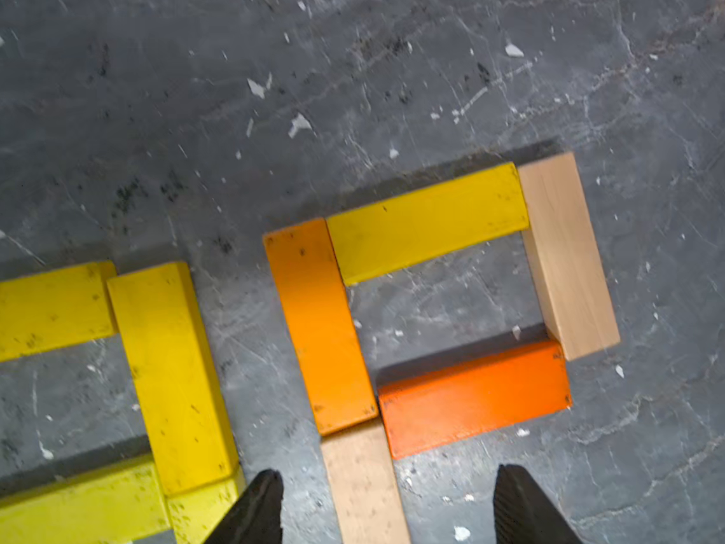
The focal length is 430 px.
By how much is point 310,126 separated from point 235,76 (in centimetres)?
4.0

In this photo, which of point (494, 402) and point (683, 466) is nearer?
point (494, 402)

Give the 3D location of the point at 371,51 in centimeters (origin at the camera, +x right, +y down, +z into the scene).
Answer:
(0.5, -9.9, 20.2)

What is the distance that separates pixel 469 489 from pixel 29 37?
282mm

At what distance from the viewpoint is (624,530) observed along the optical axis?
215 millimetres

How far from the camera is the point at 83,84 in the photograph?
197mm

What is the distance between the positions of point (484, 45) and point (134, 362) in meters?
0.211

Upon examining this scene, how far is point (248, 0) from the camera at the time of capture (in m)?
0.198

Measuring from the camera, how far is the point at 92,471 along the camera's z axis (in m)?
0.198

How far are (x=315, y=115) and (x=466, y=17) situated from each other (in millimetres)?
87

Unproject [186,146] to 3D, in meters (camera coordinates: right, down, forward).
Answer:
(-0.080, -0.054, 0.200)

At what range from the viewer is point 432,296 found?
8.17 inches

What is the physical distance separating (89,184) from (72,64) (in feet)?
0.165

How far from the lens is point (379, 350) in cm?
20.7

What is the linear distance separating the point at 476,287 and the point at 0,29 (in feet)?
0.788

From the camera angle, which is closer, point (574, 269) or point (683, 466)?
point (574, 269)

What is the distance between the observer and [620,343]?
212 mm

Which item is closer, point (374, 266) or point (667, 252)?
point (374, 266)

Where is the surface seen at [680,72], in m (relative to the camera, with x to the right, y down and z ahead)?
(0.166, -0.098, 0.209)

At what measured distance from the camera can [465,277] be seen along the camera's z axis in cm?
20.8

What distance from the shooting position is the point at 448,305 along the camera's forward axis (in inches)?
8.18
